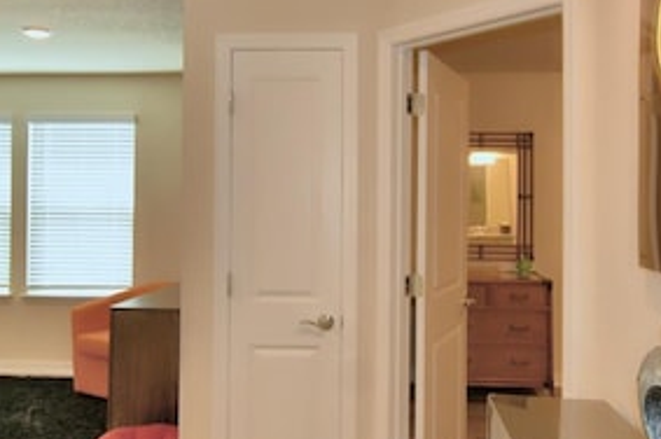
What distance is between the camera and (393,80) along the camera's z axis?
2499mm

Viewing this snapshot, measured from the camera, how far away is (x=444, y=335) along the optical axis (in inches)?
111

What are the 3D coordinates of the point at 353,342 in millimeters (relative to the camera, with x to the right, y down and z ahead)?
(102, 483, 2613)

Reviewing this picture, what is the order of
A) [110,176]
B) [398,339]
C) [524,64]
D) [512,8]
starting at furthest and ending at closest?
1. [110,176]
2. [524,64]
3. [398,339]
4. [512,8]

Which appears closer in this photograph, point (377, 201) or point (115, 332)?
point (377, 201)

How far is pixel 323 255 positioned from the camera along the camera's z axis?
264cm

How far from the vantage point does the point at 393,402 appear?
255cm

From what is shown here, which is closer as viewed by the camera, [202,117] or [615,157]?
[615,157]

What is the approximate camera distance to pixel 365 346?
8.57 ft

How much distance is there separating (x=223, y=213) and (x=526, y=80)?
10.2ft

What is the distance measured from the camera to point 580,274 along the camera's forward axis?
181 centimetres

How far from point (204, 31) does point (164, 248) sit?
9.96ft

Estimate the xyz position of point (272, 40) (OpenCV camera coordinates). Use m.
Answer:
(-0.23, -0.73, 2.62)

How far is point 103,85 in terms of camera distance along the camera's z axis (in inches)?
214

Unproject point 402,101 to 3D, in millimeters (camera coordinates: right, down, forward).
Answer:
(290, -466, 2503)

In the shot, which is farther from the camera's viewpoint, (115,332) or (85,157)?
(85,157)

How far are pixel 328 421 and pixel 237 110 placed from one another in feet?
4.30

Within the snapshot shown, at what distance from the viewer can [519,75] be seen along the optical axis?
192 inches

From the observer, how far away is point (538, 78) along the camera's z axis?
4855 millimetres

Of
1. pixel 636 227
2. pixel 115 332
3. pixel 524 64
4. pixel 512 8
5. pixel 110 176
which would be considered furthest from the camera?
pixel 110 176

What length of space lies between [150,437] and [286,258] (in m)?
1.10

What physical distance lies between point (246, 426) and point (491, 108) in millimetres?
3202

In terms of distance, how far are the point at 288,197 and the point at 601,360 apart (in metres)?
1.38
